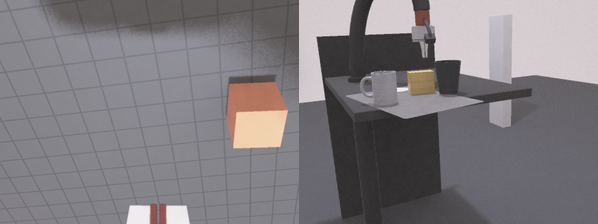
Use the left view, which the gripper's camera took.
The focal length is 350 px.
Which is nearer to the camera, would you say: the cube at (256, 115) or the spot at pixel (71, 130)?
That's the cube at (256, 115).
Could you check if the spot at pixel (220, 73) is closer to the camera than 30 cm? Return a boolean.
true
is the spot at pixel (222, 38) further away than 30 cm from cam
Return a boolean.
false
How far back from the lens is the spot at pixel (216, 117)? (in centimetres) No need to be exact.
Looks like 22 cm.
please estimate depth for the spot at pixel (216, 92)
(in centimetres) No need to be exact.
It's 20 cm away.
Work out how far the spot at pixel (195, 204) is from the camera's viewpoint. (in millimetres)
About 269 mm from the camera.
